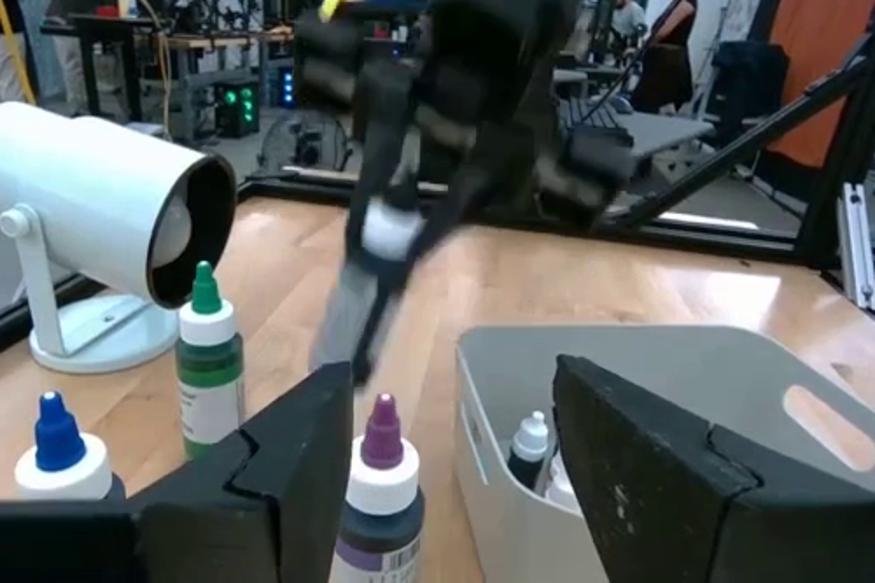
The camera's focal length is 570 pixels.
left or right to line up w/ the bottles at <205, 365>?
left
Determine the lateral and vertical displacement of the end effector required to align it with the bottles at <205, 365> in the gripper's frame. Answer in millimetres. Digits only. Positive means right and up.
-107, -85
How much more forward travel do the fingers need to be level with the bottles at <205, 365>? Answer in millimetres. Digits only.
154
